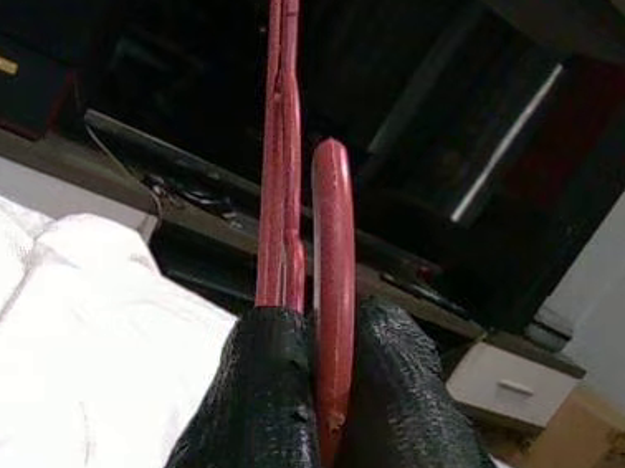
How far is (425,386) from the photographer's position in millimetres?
72

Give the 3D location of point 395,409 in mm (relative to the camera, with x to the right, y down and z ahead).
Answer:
(9, 18, 69)

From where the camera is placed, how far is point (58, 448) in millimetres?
277

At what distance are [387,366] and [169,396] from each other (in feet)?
1.091

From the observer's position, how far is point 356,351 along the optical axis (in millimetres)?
79

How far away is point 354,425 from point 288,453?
1.2 centimetres

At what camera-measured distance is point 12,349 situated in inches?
12.25

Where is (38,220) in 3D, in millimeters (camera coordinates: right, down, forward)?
(-254, -12, 594)

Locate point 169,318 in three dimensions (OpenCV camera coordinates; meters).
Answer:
(-0.115, 0.068, 0.524)

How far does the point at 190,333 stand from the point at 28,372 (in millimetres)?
226

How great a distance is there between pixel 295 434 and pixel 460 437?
0.055 ft

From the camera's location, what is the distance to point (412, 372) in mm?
74

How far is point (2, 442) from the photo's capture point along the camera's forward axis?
0.849 feet

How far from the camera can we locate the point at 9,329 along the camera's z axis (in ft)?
1.055

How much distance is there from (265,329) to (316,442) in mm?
16

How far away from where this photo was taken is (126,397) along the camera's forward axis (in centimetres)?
34.9

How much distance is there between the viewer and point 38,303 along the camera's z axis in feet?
1.166
